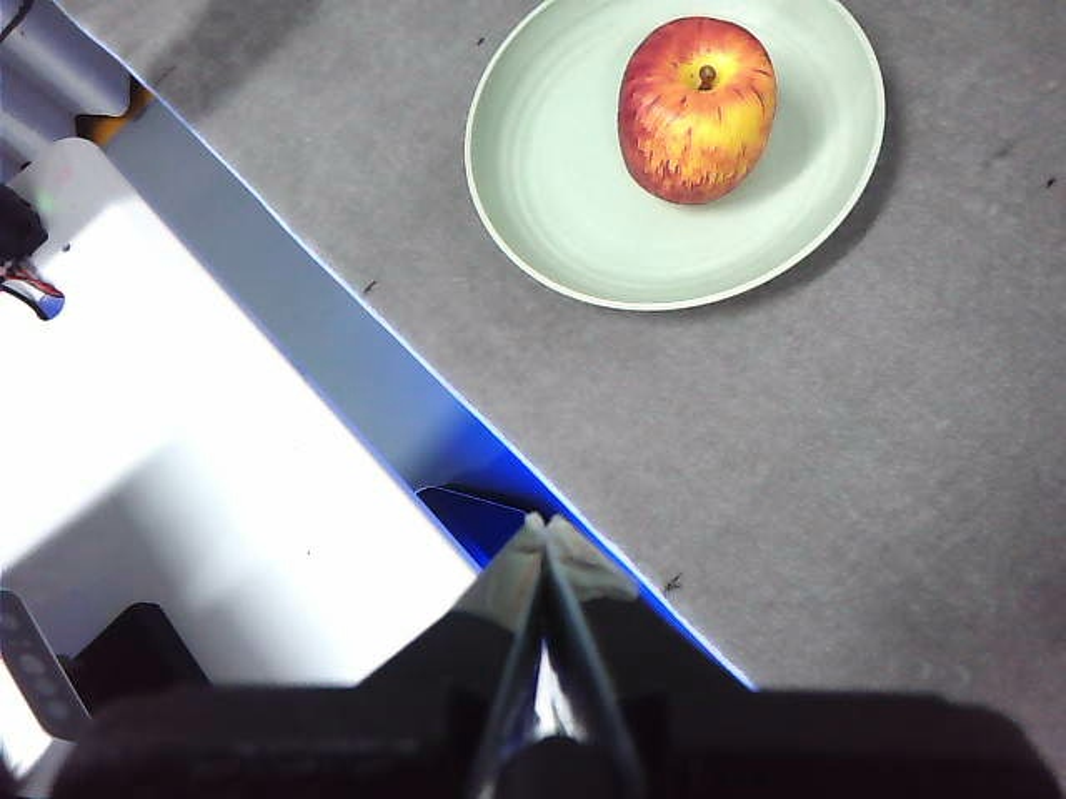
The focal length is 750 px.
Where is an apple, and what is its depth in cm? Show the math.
Location: (697, 100)
Edge pixels: (618, 110), (775, 110)
Span in pixels = 775 - 618 = 157 px
Actual span ≈ 6.7 cm
Depth = focal length · actual span / span in pixels = 750 · 6.7 / 157 = 32.0 cm
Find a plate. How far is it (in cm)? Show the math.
Location: (560, 203)
Edge pixels: (465, 154), (876, 154)
Span in pixels = 876 - 465 = 411 px
Actual span ≈ 19.7 cm
Depth = focal length · actual span / span in pixels = 750 · 19.7 / 411 = 35.9 cm
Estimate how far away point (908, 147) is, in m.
0.360
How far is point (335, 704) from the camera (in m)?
0.056
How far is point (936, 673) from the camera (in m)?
0.296
